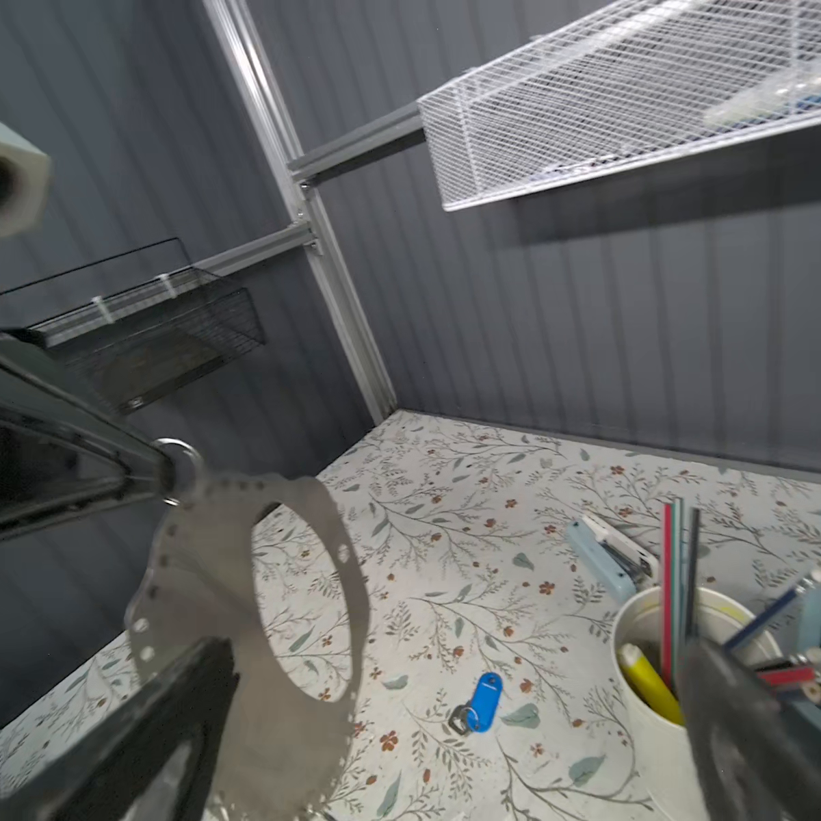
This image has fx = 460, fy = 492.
**Question:** Dragging the white cup to the left in the image: away from the centre or toward the centre?
**Answer:** Toward the centre.

**Question:** If this photo were flipped top to bottom, which half would the white cup appear in, left or right?
**Answer:** Right.

**Question:** To stretch a string straight from the camera to one object, which needs the shorter string, the white cup or the blue plastic-tagged key at (483, 705)?
**Answer:** The white cup.

